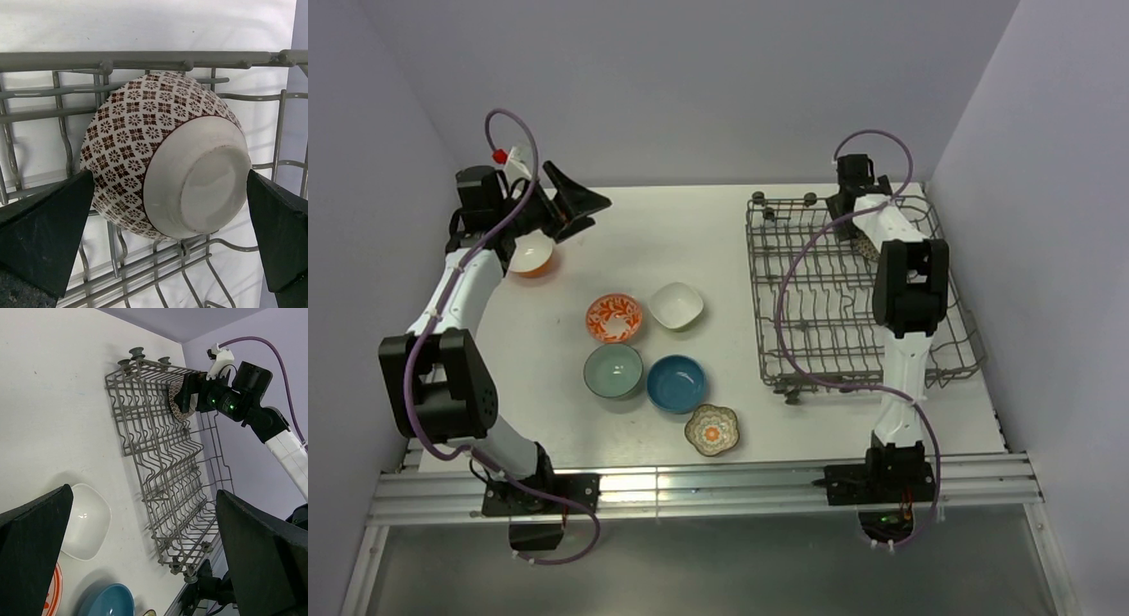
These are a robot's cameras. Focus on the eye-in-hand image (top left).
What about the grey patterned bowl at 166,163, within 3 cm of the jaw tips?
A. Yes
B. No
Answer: A.
